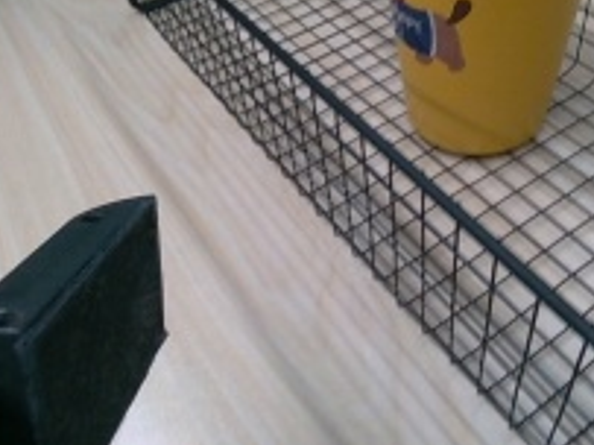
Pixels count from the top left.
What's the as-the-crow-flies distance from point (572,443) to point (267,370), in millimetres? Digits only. 95
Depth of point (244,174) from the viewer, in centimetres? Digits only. 27.3
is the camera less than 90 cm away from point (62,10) yes
